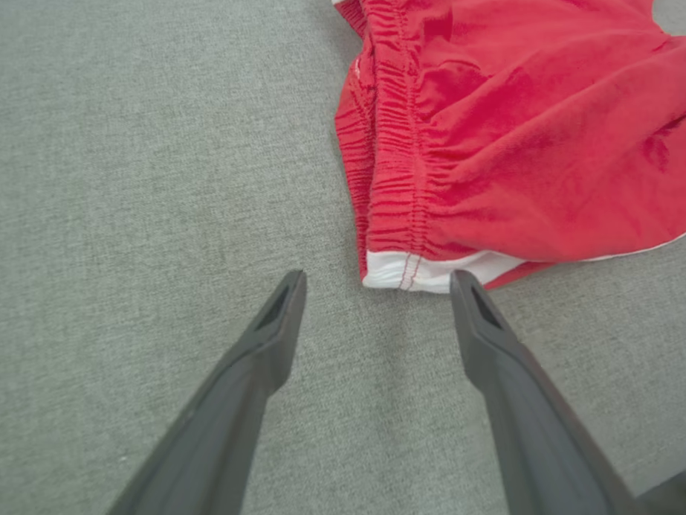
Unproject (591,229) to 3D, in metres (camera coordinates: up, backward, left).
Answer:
(0.011, -0.136, -0.100)

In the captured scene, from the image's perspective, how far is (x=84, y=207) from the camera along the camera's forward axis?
0.144m

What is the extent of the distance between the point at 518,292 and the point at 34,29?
27.7cm

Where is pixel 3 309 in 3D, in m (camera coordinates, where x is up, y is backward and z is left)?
(-0.018, -0.131, 0.119)

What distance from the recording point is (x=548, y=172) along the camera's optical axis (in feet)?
0.432

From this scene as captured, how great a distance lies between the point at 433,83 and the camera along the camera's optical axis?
0.147 m

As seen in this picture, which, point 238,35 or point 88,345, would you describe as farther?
point 238,35

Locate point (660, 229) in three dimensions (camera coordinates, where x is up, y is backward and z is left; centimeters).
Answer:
(1.2, -14.8, -14.3)

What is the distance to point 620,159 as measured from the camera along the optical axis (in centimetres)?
14.4

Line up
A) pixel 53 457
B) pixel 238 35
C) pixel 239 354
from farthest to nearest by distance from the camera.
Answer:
pixel 238 35 → pixel 53 457 → pixel 239 354

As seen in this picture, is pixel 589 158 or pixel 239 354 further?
pixel 589 158

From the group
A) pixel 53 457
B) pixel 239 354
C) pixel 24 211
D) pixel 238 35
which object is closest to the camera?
pixel 239 354

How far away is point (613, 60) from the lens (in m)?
0.175

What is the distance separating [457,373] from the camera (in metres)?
0.134

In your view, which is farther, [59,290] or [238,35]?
[238,35]

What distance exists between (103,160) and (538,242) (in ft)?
0.565

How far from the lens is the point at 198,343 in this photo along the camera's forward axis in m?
0.130

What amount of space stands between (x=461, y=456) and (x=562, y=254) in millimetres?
80

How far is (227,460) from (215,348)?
0.070m

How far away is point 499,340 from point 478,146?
8.8 centimetres

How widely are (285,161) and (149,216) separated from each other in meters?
0.057

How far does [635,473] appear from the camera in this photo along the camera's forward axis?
130 mm

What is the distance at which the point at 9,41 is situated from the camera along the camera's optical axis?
18.6cm
